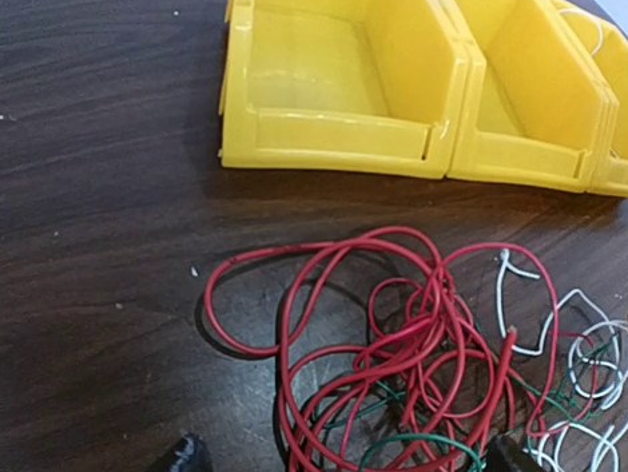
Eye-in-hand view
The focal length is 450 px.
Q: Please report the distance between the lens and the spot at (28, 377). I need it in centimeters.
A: 16.2 centimeters
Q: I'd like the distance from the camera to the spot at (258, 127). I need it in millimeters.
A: 204 millimeters
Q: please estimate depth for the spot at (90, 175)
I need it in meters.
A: 0.215 meters
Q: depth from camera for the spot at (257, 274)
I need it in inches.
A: 8.4 inches
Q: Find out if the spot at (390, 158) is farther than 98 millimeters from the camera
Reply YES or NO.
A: YES
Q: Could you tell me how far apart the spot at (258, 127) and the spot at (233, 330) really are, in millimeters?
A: 93 millimeters
